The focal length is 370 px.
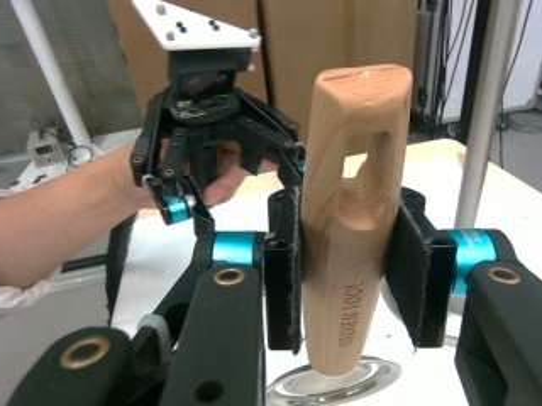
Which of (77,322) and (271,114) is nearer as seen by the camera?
(271,114)

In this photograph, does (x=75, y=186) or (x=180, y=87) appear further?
(x=75, y=186)

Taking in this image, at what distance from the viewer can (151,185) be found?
24.1cm

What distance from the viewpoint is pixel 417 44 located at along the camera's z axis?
1959mm

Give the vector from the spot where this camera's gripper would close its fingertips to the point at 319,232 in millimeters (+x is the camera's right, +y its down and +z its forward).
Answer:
(-7, 1, -22)

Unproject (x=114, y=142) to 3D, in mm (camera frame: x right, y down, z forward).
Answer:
(-982, -381, 2419)

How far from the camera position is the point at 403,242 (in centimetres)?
8.6

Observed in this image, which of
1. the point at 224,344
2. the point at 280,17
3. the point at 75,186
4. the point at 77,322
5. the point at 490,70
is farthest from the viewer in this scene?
the point at 280,17

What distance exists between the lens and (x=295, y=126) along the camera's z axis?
284mm

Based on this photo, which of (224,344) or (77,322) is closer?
(224,344)

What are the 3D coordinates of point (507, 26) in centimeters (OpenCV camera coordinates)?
(15.1, -11.4, 22.1)

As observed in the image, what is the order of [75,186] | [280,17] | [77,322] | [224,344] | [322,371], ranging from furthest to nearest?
[280,17] → [77,322] → [75,186] → [322,371] → [224,344]

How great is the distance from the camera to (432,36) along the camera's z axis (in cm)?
181.7

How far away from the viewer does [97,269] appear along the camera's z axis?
1.524m

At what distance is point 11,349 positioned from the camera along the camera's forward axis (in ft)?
4.264

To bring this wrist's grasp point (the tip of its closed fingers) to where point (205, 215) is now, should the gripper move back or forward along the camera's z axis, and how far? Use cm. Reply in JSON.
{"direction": "forward", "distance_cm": 11.2}

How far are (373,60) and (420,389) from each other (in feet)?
5.898

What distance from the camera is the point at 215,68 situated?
268 millimetres

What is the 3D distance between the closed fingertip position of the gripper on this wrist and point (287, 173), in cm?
15.3

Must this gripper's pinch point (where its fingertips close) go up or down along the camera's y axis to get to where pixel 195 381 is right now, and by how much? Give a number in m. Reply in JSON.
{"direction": "down", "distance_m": 0.017}

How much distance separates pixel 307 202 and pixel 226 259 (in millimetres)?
23

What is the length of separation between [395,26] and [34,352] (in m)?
1.976

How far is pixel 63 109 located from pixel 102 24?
660 millimetres

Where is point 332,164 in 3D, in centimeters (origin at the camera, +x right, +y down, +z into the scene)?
(1.3, -0.8, 7.8)

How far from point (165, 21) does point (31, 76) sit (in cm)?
254.2

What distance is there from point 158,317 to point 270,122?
0.229 meters

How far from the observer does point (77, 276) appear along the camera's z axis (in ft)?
4.907
